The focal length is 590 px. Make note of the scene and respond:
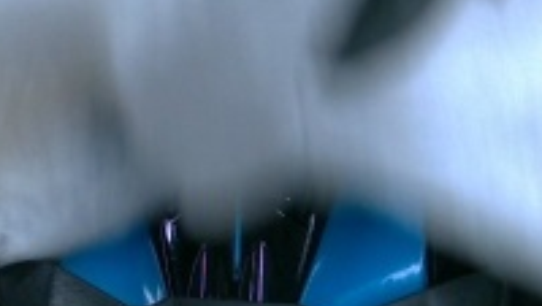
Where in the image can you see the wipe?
(247, 74)

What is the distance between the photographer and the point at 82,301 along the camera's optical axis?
0.066 metres

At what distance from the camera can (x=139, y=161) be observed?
0.244ft

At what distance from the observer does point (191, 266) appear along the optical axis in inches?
2.96

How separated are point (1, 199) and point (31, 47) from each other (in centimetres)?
2.0

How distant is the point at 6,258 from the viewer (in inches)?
2.78

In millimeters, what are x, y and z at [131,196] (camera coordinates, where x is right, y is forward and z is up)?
(-18, 75, -6)

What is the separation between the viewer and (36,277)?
0.221 ft

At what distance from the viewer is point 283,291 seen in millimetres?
74

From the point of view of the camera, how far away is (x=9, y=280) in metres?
0.067

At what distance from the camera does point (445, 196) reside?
0.254ft

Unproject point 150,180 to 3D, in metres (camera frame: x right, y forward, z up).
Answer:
(-0.016, 0.075, -0.004)

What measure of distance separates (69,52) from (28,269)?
28 millimetres
